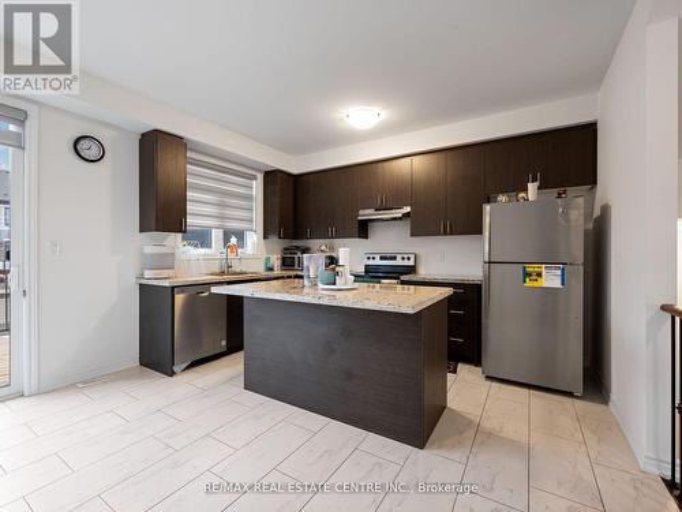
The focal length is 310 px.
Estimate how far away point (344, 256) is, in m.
2.402
